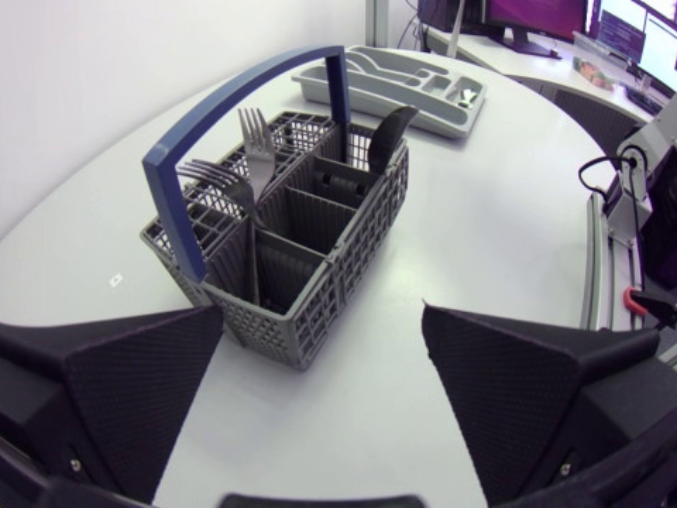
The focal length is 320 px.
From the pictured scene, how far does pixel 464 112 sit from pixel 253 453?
1.938 feet

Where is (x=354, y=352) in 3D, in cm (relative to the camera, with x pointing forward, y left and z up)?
(28.8, -1.6, -9.1)

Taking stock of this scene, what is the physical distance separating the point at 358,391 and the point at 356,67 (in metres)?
0.65

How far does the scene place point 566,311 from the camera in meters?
0.30

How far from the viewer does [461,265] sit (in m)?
0.35

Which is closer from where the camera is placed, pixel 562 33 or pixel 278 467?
pixel 278 467

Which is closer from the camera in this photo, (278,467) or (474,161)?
(278,467)

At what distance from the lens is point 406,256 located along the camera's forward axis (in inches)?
14.04

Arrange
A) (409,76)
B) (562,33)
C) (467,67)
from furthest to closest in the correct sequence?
(562,33)
(467,67)
(409,76)

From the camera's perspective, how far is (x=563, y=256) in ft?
1.15

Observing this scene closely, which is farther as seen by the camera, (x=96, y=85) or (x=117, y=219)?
(x=96, y=85)

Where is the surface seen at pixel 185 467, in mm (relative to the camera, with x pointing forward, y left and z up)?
(212, 130, -192)

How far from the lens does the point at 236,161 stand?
28.5cm

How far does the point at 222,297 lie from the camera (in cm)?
19.1

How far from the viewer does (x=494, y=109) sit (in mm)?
600

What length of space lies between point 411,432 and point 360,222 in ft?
0.60

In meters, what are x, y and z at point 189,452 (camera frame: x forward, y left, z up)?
(0.222, 0.127, -0.179)

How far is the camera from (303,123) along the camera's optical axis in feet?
1.03

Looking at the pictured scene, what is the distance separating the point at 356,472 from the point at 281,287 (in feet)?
0.56

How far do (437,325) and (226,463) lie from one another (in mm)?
235

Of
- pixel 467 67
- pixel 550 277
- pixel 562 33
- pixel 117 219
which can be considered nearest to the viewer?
pixel 550 277

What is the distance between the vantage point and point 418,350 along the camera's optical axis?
0.29m

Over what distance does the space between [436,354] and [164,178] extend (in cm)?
14.4
